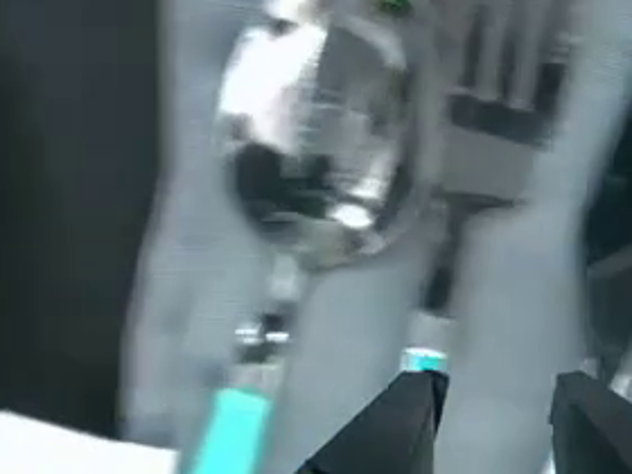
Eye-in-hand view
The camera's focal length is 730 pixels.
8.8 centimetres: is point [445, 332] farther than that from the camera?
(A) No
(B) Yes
B
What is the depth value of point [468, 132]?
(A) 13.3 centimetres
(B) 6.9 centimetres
A
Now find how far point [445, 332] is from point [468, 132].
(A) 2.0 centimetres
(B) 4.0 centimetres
B
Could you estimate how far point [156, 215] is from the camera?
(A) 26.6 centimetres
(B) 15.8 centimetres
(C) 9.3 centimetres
B
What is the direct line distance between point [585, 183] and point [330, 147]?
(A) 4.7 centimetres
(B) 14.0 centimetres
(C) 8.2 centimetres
A
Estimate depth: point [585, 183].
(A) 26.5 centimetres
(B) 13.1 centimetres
B
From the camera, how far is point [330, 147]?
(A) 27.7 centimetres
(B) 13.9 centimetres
B
